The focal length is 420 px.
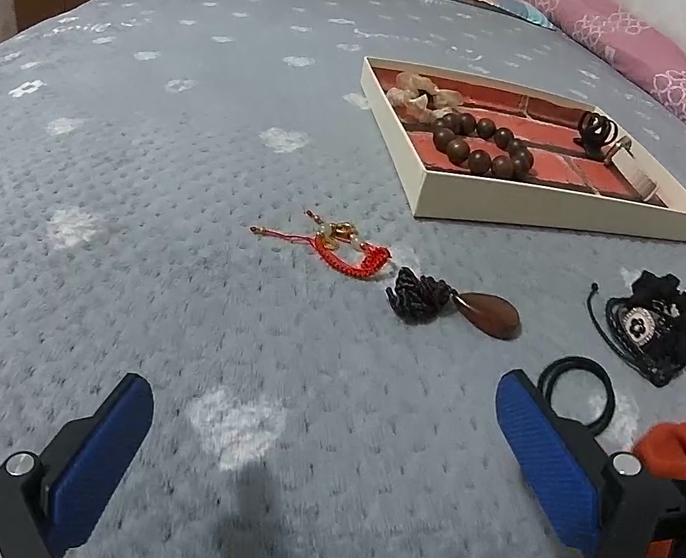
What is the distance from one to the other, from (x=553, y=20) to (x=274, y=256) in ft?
5.689

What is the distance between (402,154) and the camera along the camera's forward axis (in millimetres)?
284

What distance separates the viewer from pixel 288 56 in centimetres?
48.2

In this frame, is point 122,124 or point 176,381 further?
point 122,124

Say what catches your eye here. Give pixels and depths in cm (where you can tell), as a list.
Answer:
- red cord bracelet [341,245]
- wooden bead bracelet [485,142]
- brown teardrop pendant [485,316]: 21.0 cm
- grey bedspread [118,153]: 27.4 cm
- white tray [558,206]: 27.0 cm
- black hair ties [577,390]

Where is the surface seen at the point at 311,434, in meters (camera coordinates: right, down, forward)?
(-0.012, 0.062, 0.160)

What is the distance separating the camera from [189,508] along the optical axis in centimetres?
12.6

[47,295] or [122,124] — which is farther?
[122,124]

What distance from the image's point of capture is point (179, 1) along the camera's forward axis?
2.471 ft

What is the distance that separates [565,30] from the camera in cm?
125.1

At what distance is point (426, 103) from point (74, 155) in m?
0.306

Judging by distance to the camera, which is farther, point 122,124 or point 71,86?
point 71,86

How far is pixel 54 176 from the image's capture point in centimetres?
24.2

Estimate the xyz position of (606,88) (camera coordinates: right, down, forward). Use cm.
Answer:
(58.7, -40.7, 71.9)

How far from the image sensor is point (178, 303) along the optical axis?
192 millimetres

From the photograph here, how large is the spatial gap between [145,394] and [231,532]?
0.203ft

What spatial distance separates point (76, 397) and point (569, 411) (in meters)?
0.226

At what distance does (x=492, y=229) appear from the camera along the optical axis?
27.3 cm
